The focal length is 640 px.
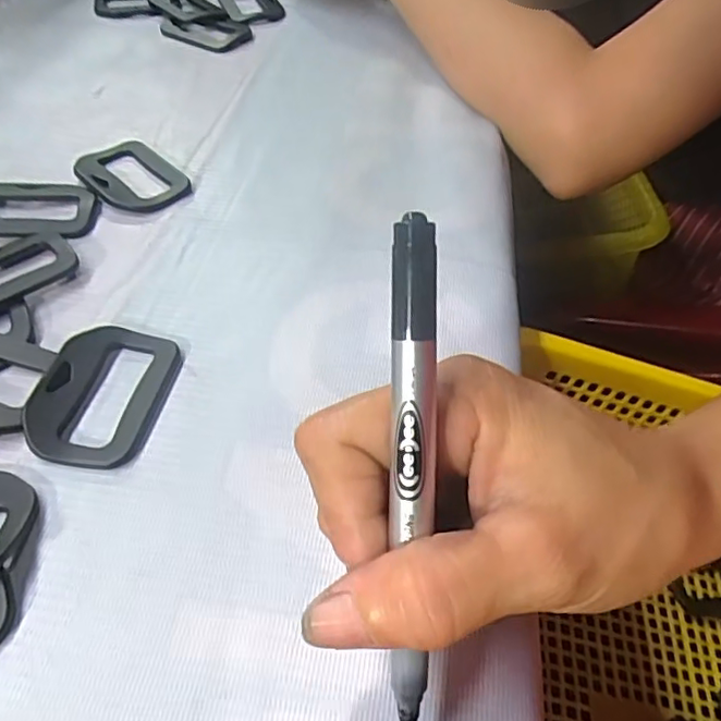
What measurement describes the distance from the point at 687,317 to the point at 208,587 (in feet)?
1.583

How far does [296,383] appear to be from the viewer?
0.247 m

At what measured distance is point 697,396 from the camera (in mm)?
321

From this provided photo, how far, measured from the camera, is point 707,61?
0.340m

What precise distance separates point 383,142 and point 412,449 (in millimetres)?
266

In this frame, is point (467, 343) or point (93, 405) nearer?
point (93, 405)

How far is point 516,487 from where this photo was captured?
151mm

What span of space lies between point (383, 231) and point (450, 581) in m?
0.203

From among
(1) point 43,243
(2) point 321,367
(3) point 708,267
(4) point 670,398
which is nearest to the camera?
(2) point 321,367

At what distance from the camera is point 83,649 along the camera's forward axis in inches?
7.12

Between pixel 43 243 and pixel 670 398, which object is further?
pixel 670 398

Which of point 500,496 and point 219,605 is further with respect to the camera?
point 219,605

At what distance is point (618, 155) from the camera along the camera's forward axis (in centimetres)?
35.9

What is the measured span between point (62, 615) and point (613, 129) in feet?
1.118

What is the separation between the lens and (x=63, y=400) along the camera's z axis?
0.757 feet

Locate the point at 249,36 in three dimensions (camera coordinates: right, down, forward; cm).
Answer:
(-7.6, -22.4, 44.5)

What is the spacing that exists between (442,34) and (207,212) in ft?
0.667

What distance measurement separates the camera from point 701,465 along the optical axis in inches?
6.70

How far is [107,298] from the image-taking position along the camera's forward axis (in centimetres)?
27.3

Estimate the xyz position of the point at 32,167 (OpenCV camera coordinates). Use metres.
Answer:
(-0.168, -0.099, 0.330)

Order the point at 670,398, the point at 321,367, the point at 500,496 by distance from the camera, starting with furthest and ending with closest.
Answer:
the point at 670,398 > the point at 321,367 > the point at 500,496

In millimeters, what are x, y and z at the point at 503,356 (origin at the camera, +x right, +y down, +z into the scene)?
(60, -2, 270)

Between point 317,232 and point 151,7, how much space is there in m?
0.278
